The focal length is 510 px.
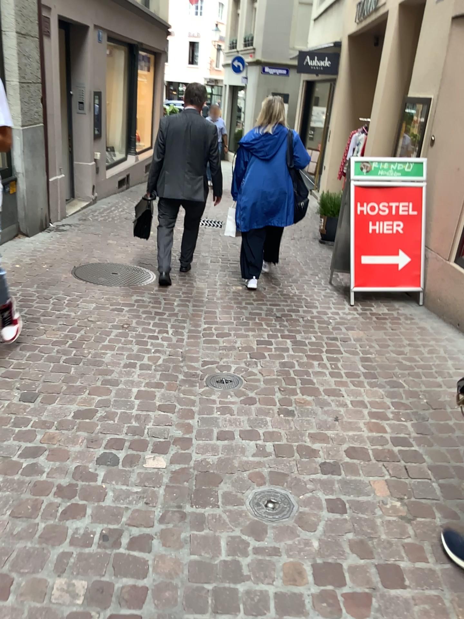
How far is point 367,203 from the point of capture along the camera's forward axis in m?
4.21

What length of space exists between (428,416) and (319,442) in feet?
2.13

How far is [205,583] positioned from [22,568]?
1.87 ft

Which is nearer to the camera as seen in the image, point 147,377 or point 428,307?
point 147,377

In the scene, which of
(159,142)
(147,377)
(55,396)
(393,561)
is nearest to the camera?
(393,561)

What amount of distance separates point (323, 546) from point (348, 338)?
1917 millimetres

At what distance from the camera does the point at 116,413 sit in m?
2.48

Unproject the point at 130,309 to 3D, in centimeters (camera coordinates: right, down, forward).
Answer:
(-75, 5, 381)

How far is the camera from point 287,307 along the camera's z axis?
162 inches

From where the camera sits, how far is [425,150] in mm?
4352

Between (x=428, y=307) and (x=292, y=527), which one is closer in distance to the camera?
(x=292, y=527)

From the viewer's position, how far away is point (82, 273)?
4527mm

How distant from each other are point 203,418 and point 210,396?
0.22 meters

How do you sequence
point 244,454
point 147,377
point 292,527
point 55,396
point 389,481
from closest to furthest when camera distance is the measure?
1. point 292,527
2. point 389,481
3. point 244,454
4. point 55,396
5. point 147,377

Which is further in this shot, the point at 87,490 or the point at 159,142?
the point at 159,142

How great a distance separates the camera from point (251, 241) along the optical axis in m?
4.65

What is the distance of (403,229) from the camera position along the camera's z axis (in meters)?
4.30

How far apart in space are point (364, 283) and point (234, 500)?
2.71 metres

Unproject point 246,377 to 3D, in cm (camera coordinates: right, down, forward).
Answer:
(9, 43, 294)

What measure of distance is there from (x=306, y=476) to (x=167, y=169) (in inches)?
115

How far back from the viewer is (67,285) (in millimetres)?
4156

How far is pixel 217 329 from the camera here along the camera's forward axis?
11.8ft

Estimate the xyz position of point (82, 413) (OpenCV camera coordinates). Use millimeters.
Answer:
(-708, 526, 2443)
